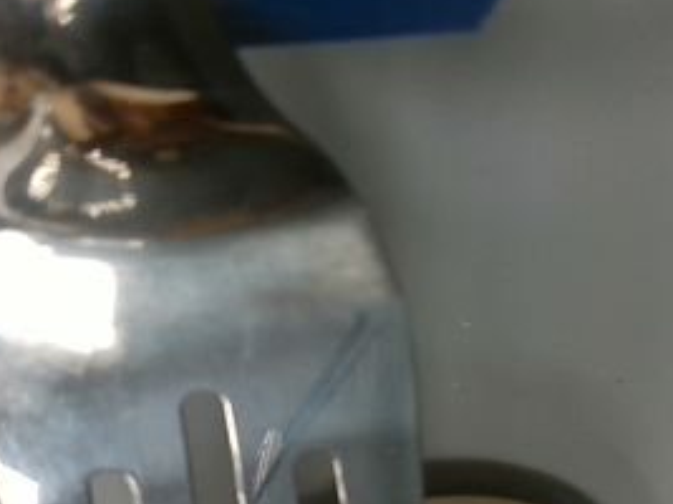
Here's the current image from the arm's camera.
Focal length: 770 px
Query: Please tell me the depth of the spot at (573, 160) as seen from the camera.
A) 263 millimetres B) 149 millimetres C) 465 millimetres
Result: B)
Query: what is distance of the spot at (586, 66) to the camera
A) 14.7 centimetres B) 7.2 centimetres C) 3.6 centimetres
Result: A)
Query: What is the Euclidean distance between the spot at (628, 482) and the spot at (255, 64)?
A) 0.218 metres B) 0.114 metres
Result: B)
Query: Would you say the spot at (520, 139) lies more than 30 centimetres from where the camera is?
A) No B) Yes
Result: A)
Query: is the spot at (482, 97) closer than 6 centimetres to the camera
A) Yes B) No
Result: B)
